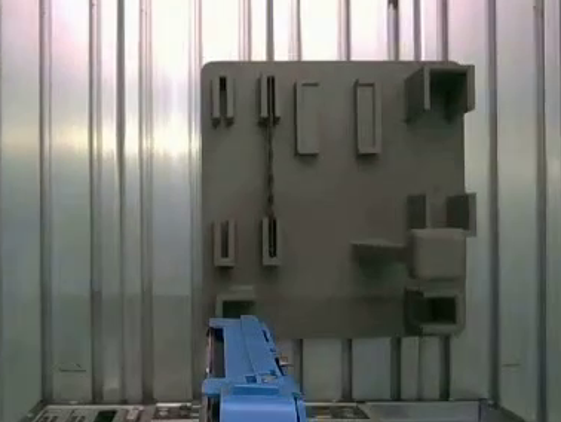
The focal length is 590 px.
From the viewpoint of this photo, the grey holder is 465 mm away.
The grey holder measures 202 mm across.
